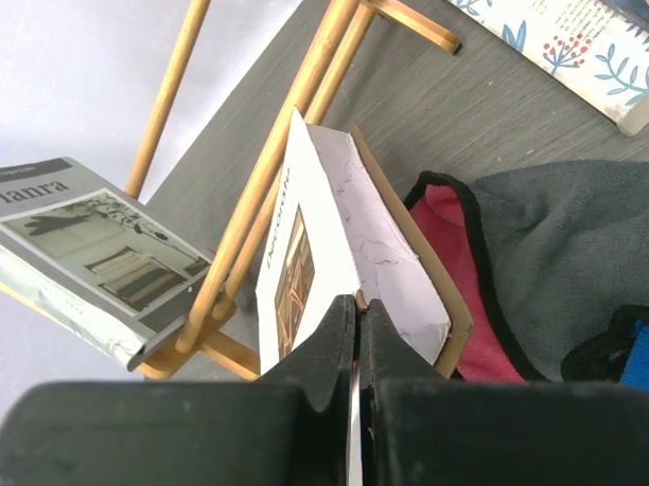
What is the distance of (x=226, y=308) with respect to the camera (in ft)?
1.590

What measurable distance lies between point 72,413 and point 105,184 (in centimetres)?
52.3

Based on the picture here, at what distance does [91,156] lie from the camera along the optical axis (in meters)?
0.772

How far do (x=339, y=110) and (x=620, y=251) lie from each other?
0.300 metres

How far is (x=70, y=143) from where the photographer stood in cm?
74.0

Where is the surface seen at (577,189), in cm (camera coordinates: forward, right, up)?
(22.9, 13.3, 2.8)

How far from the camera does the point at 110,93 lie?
663 millimetres

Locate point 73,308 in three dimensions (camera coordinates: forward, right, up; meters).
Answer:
(0.376, -0.195, -0.052)

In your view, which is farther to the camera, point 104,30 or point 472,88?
point 104,30

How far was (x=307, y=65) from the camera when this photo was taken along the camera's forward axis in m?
0.327

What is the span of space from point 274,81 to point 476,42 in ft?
0.961

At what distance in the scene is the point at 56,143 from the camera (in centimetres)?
73.7

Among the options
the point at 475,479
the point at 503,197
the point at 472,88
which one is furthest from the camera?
the point at 472,88

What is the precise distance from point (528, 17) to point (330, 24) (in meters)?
0.128

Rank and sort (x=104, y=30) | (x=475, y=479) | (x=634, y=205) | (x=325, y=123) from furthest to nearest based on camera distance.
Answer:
(x=104, y=30) → (x=325, y=123) → (x=634, y=205) → (x=475, y=479)

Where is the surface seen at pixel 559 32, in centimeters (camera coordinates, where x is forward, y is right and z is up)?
(24.9, 13.3, 12.0)

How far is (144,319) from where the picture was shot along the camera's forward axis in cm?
38.2

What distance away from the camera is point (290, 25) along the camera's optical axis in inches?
21.55

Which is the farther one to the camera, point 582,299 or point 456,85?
point 456,85

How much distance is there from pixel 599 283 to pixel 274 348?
0.187m

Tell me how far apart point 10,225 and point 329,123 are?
0.286 m

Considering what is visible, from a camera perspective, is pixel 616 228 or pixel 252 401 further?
pixel 616 228

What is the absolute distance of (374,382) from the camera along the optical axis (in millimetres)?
78
